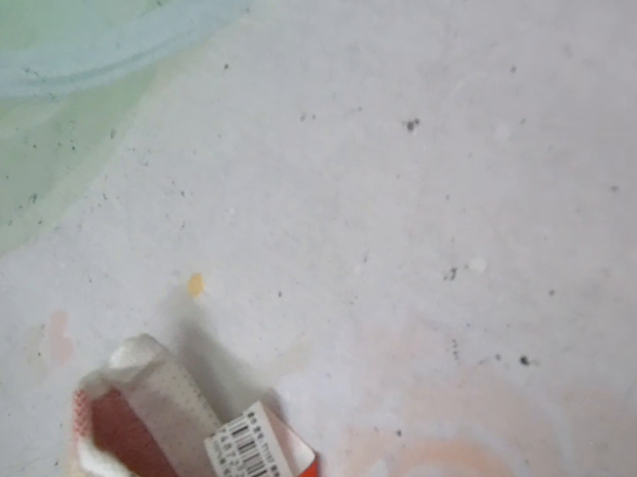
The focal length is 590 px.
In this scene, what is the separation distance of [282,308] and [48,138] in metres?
0.118

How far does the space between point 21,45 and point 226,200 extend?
12.3 centimetres

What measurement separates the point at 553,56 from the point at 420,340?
5.8cm

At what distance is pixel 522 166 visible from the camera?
11.5cm

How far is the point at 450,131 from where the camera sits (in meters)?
0.127

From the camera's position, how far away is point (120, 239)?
183mm

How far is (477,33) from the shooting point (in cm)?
12.9

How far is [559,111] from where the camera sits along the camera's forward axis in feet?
0.373

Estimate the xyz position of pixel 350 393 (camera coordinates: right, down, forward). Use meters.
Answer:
(0.007, 0.033, 0.125)

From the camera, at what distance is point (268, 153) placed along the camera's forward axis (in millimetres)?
156

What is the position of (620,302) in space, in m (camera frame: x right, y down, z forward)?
(0.054, 0.011, 0.098)

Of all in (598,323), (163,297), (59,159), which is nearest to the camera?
(598,323)

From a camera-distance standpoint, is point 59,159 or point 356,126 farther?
point 59,159

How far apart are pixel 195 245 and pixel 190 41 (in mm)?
57

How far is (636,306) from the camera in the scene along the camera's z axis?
0.316 feet

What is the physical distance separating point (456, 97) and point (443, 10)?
1.9 centimetres

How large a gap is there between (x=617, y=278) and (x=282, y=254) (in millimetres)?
77

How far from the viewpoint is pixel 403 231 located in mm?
128

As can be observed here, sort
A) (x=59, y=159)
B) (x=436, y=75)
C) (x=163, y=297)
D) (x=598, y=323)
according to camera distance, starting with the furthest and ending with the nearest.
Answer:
(x=59, y=159)
(x=163, y=297)
(x=436, y=75)
(x=598, y=323)

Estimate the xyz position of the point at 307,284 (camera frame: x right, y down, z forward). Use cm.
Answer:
(-0.2, 1.1, 14.0)

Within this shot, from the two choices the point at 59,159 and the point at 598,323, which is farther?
the point at 59,159

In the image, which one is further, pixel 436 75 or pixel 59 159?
pixel 59 159

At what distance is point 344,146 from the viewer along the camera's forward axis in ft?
0.467
